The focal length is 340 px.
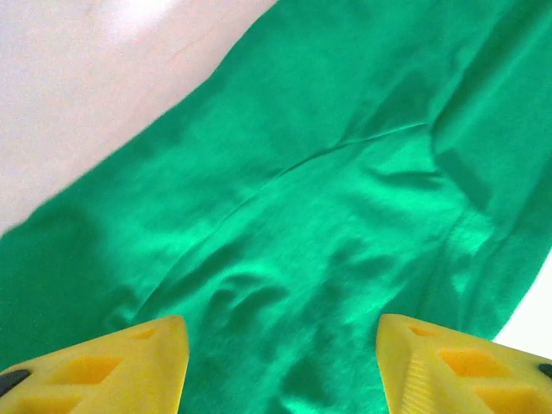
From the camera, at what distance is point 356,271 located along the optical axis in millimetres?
176

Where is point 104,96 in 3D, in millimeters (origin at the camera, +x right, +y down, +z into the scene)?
(-83, -53, 162)

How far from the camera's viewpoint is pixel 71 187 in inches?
5.99

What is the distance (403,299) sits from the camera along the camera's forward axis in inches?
7.14

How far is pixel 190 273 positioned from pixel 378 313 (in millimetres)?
98

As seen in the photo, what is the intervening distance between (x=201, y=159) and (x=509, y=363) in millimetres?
133

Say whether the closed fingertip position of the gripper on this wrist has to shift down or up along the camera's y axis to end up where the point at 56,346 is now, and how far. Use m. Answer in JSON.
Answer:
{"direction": "down", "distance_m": 0.025}

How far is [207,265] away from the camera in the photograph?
159 mm

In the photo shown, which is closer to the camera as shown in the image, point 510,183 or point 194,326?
point 194,326

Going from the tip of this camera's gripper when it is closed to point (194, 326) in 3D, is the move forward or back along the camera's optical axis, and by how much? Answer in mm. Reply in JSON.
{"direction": "forward", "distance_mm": 62}

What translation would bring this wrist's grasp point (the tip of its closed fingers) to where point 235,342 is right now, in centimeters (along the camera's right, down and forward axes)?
(-2.1, 3.0, 6.8)

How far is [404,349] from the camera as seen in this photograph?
0.246ft

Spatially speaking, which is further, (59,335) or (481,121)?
(481,121)

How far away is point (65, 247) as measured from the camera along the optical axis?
5.80 inches

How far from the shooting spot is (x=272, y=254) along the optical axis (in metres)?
0.17

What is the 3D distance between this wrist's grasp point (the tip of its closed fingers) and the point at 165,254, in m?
0.08

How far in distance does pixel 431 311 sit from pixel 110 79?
20.4 cm

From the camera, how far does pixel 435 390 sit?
0.199 feet

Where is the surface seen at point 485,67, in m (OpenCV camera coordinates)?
(0.125, -0.083, 0.201)

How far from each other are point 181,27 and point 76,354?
0.521ft

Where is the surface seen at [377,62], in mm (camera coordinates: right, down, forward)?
(55, -79, 184)

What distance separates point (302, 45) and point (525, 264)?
0.18 meters

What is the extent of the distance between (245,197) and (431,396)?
0.385 feet

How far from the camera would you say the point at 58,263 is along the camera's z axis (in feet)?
0.48

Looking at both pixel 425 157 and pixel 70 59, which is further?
pixel 425 157
